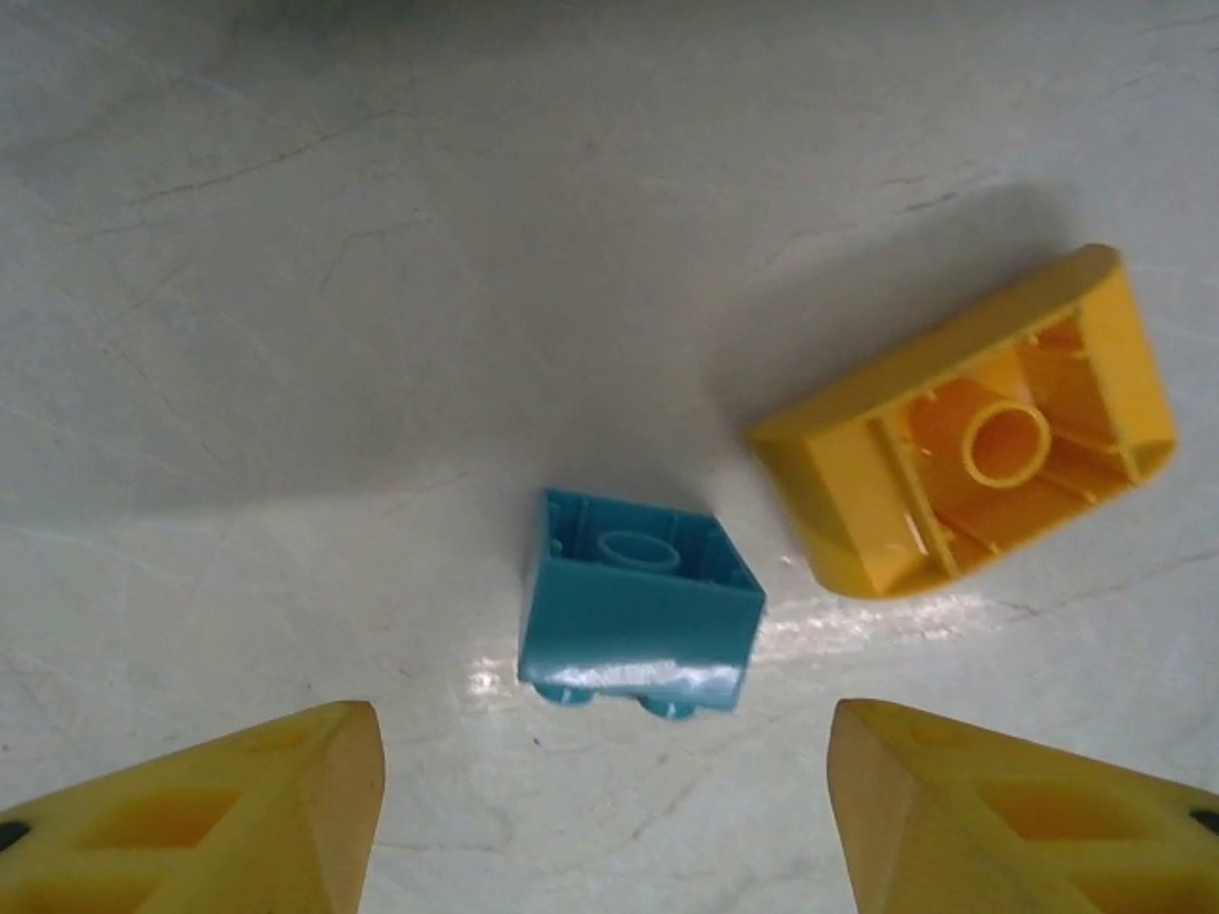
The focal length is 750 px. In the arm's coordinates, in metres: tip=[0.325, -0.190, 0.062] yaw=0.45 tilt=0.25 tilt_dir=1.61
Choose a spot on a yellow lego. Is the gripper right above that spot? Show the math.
Yellow lego: pixel (1021, 414)
Going straight down, the gripper lands at: (595, 694)
Error right in the image ≈ 0.064 m
Error up in the image ≈ 0.037 m
Image right, in the arm's axes = (cos(yaw), sin(yaw)) = (cos(0.45), sin(0.45)) = (0.900, 0.435)
Image up, in the arm's axes = (-sin(yaw), cos(yaw)) = (-0.435, 0.900)
Move = error right * image right + error up * image up = 0.064 * (0.900, 0.435) + 0.037 * (-0.435, 0.900) = (0.042, 0.061) m
Goal = tip + move = (0.325, -0.190) + (0.042, 0.061) = (0.367, -0.129) m
Distance to move = sqrt(0.042^2 + 0.061^2) = 0.074 m
Lined up (within 0.02 m)? 0.074 >= 0.02, so no
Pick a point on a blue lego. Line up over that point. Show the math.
Blue lego: pixel (644, 604)
Going straight down, the gripper lands at: (595, 694)
Error right in the image ≈ 0.007 m
Error up in the image ≈ 0.014 m
Image right, in the arm's axes = (cos(yaw), sin(yaw)) = (cos(0.45), sin(0.45)) = (0.900, 0.435)
Image up, in the arm's axes = (-sin(yaw), cos(yaw)) = (-0.435, 0.900)
Move = error right * image right + error up * image up = 0.007 * (0.900, 0.435) + 0.014 * (-0.435, 0.900) = (0.000, 0.016) m
Goal = tip + move = (0.325, -0.190) + (0.000, 0.016) = (0.325, -0.174) m
Distance to move = sqrt(0.000^2 + 0.016^2) = 0.016 m
Lined up already (within 0.02 m)? 0.016 < 0.02, so yes
